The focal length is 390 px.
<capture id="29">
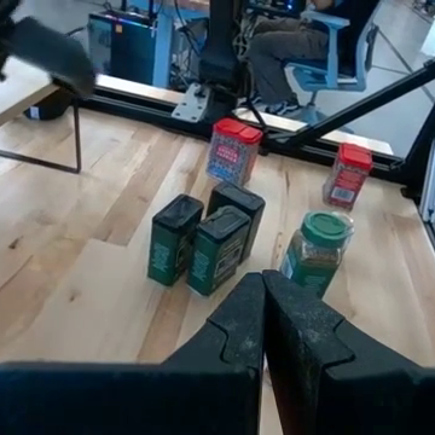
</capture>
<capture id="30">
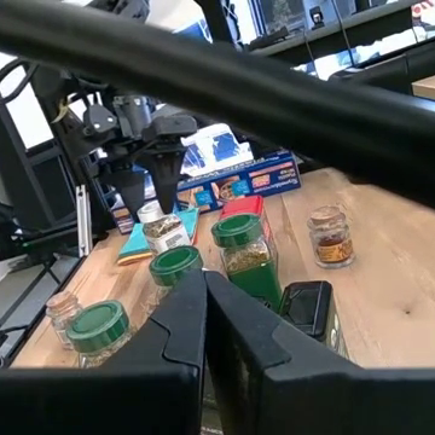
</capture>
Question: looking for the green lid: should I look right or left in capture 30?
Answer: left

